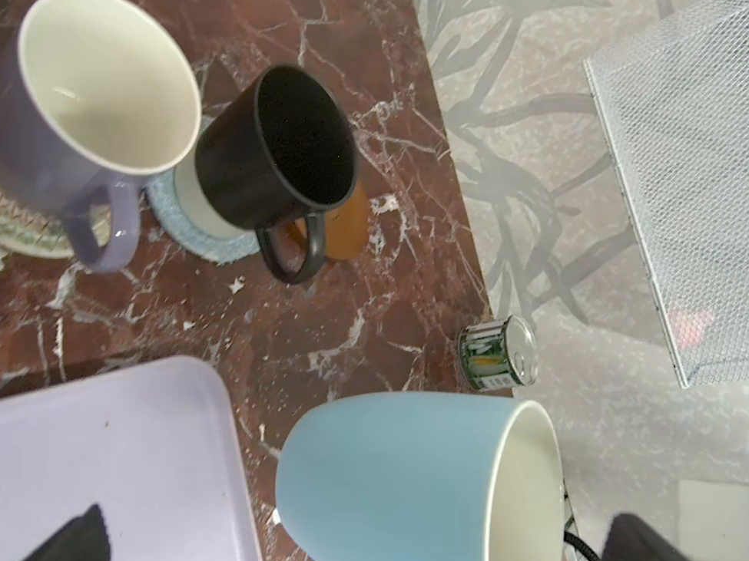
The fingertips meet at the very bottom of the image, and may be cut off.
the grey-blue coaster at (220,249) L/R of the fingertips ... left
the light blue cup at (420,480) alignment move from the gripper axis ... right 0.9 inches; down 2.5 inches
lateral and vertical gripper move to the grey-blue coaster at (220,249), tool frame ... left 3.8 inches; down 3.2 inches
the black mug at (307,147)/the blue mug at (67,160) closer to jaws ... the blue mug
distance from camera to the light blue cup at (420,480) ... 7.2 inches
